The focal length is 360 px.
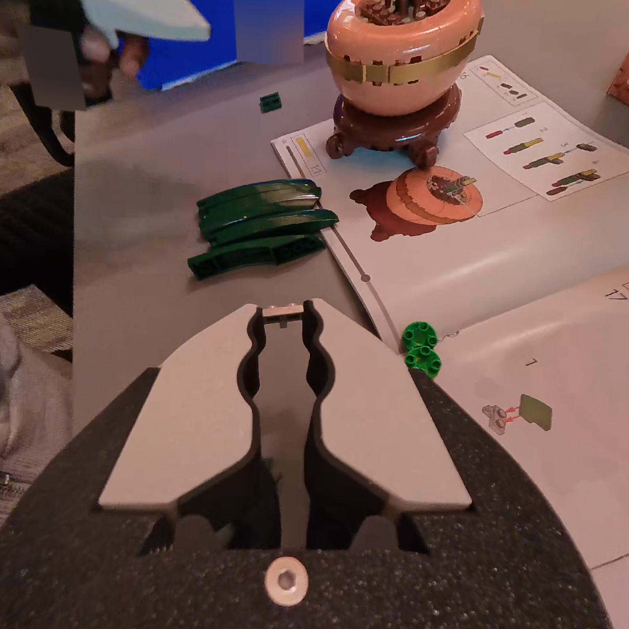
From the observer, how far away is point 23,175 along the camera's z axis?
1.62m

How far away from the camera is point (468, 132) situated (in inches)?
9.97

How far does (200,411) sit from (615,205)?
23.3 centimetres

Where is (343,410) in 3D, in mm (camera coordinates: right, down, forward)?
(6, 22, 81)

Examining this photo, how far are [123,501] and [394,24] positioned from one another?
0.24 metres

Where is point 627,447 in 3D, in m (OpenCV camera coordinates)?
(0.121, 0.053, 0.146)

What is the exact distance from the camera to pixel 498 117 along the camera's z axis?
0.26 metres

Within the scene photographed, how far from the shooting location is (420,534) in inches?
2.29

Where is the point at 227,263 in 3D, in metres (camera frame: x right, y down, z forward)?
(-0.055, -0.030, 0.216)

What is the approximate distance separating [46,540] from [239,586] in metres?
0.03

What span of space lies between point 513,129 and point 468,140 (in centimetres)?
2.8

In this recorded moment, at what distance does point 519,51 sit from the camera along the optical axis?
29.2cm

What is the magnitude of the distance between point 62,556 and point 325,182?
0.24 meters

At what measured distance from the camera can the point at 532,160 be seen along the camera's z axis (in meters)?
0.23

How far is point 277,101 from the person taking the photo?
305 millimetres

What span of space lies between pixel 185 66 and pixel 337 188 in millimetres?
220

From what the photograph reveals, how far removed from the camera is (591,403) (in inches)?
6.13

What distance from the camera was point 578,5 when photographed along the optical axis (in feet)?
1.02
